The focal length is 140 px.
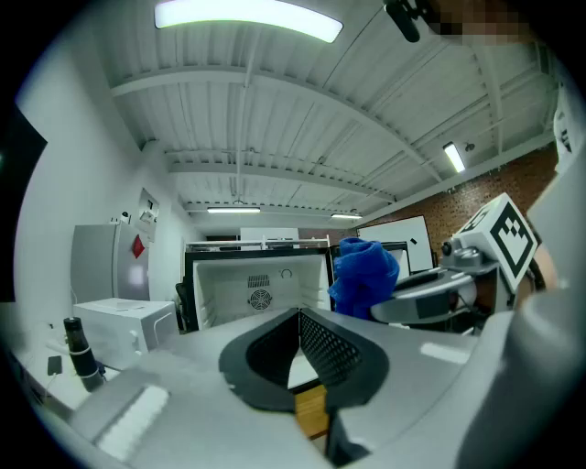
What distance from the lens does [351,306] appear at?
4.86 inches

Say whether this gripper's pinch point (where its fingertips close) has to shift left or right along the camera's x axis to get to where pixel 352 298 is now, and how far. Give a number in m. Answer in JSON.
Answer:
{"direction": "right", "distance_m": 0.044}

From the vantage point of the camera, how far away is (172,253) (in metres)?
2.248

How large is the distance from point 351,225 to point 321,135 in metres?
3.483

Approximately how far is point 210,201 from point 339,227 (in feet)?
13.154

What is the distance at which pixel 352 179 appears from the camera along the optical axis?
291.3cm

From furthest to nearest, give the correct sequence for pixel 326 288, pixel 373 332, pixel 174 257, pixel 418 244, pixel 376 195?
pixel 376 195 > pixel 174 257 > pixel 418 244 > pixel 326 288 > pixel 373 332

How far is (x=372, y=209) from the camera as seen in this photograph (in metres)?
4.394

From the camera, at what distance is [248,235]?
4074mm

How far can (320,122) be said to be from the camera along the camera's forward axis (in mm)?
1498

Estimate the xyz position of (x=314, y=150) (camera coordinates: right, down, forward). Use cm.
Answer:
(26.4, -144.1, 202.4)

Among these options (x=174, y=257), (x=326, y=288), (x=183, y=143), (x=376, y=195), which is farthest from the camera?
(x=376, y=195)

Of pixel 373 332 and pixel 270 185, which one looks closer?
pixel 373 332

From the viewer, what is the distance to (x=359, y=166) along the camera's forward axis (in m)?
2.435

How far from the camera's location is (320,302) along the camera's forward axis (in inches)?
17.69

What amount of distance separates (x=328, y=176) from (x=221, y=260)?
293.0 centimetres

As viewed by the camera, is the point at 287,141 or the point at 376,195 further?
the point at 376,195

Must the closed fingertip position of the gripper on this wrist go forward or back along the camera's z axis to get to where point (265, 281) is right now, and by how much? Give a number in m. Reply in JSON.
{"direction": "forward", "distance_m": 0.445}

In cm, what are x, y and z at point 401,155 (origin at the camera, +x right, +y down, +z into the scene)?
(190.2, -154.7, 196.9)

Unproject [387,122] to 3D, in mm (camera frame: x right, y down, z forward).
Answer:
(1253, -1639, 1388)

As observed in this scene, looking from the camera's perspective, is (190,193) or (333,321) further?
(190,193)

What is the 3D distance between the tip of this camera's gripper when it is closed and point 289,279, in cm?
50.5

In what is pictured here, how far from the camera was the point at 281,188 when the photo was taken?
3.061 m

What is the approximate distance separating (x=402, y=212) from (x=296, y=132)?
375.7 cm

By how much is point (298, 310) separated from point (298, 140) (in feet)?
7.488

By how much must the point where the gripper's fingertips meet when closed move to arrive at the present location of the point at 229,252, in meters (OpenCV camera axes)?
(-0.185, -0.019, 0.223)

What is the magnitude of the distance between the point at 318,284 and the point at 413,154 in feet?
9.336
